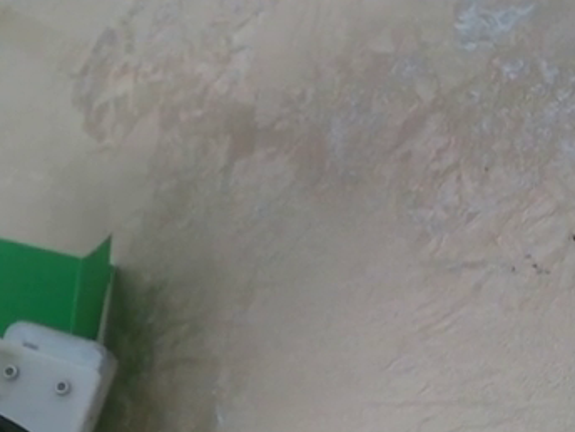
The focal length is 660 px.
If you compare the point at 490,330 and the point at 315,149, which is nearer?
the point at 490,330

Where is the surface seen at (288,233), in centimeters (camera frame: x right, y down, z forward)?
(0.1, 0.8, 30.4)

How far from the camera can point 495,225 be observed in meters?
0.238

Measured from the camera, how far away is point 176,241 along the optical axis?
354mm

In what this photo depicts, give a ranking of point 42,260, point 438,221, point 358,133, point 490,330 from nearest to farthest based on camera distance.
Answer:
point 490,330, point 438,221, point 358,133, point 42,260

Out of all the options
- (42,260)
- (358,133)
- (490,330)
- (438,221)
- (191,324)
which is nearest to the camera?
(490,330)

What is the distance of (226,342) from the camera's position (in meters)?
0.316

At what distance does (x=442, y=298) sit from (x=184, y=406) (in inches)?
5.90

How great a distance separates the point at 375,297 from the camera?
0.266 m

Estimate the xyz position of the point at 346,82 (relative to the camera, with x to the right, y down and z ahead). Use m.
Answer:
(0.027, -0.059, 0.298)

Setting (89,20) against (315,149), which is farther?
(89,20)

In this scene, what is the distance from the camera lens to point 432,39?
273mm

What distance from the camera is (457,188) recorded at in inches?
9.90

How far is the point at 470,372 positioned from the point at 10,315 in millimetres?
239

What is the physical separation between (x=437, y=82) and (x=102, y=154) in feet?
0.748

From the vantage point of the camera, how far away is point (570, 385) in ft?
0.686

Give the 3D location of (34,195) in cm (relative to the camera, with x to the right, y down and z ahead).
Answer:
(-17.1, -1.3, 46.0)

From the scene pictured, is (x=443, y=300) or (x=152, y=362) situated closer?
(x=443, y=300)

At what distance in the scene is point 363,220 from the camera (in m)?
0.277

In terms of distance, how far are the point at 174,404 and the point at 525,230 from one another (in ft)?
0.645

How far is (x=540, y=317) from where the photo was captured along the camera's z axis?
0.723ft

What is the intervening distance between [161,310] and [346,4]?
0.589ft
